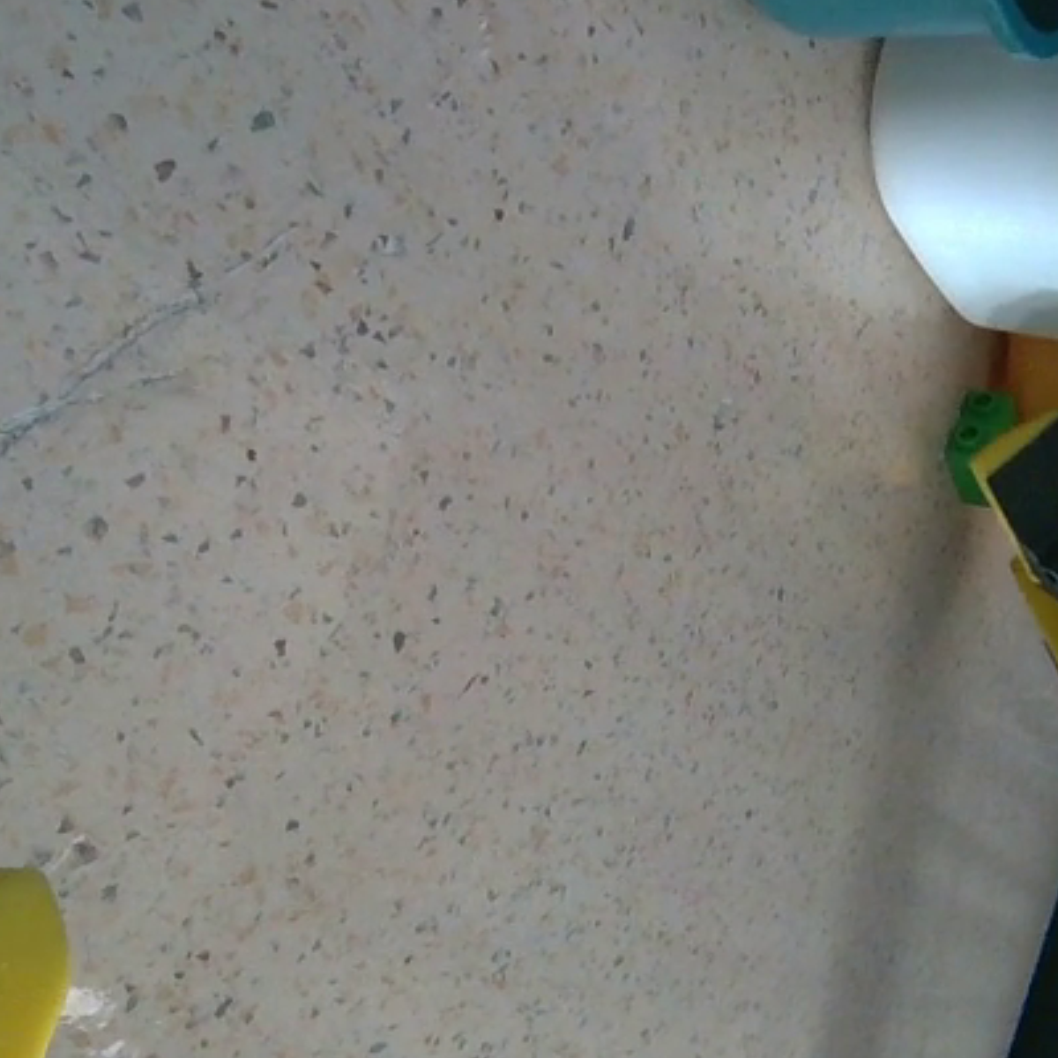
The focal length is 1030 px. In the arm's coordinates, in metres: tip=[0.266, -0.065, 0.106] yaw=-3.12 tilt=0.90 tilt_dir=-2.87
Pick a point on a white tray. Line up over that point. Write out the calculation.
White tray: at (1017, 183)
Spot straight below the gripper: (67, 663)
Gap right in the picture ≈ 0.237 m
Gap up in the picture ≈ 0.076 m
Picture right, in the arm's axes = (cos(yaw), sin(yaw)) = (cos(-3.12), sin(-3.12)) = (-1.000, -0.022)
Picture up, in the arm's axes = (-sin(yaw), cos(yaw)) = (0.022, -1.000)
Move = gap right * picture right + gap up * picture up = 0.237 * (-1.000, -0.022) + 0.076 * (0.022, -1.000) = (-0.235, -0.081) m
New position = tip + move = (0.266, -0.065) + (-0.235, -0.081) = (0.031, -0.146) m
Distance to move = sqrt((-0.235)^2 + (-0.081)^2) = 0.249 m
Lined up to begin with (within 0.02 m)? 0.249 >= 0.02, so no
